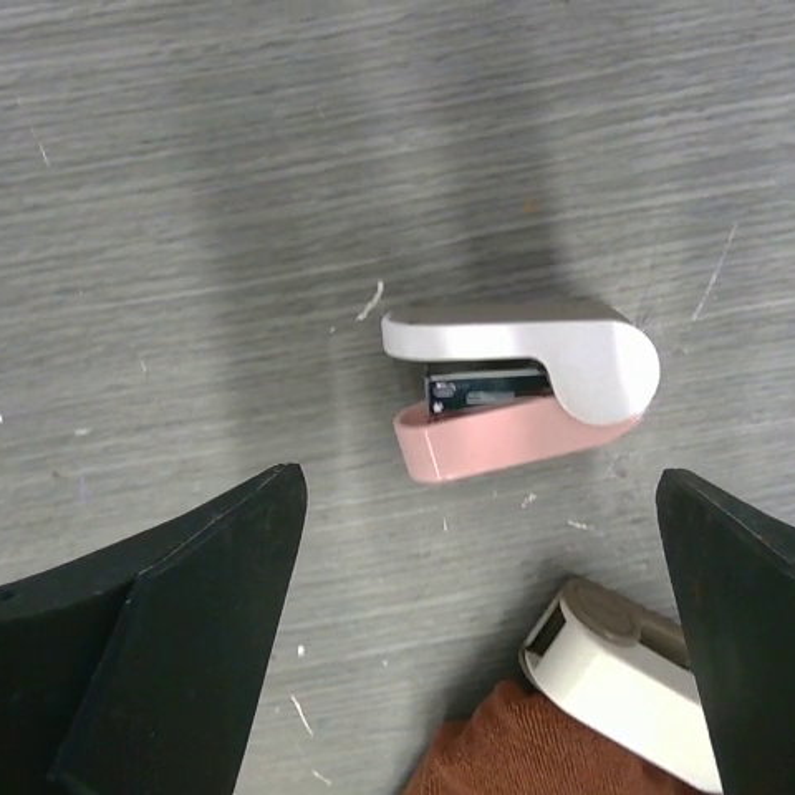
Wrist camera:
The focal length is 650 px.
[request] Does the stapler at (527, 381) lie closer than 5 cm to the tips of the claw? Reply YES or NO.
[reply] YES.
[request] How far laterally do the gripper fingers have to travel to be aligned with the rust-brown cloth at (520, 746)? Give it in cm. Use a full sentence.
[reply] The left-right offset of the rust-brown cloth with respect to the end effector is 1.1 cm right.
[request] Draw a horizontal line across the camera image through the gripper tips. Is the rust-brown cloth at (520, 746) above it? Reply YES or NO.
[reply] NO.
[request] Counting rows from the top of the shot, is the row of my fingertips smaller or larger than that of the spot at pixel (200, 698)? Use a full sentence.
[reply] The row number is smaller for the fingertips.
